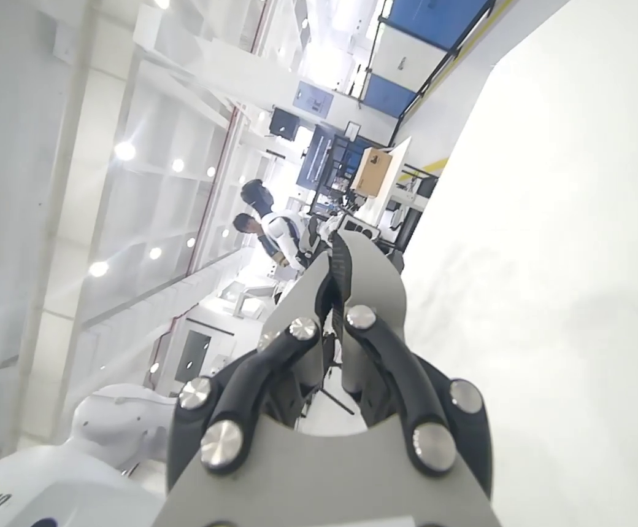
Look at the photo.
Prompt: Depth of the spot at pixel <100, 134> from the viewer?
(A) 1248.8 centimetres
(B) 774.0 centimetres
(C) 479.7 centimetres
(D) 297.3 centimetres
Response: (D)

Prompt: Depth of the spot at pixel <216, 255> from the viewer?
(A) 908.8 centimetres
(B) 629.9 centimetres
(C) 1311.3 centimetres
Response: (B)

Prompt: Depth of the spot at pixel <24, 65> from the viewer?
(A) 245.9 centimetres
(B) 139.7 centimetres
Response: (A)

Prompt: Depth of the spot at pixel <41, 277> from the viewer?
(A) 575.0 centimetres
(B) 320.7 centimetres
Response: (B)

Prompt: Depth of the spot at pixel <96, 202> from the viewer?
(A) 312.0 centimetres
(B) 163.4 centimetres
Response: (A)

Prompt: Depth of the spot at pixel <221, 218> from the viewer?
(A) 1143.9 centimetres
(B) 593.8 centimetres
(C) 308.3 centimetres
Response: (B)

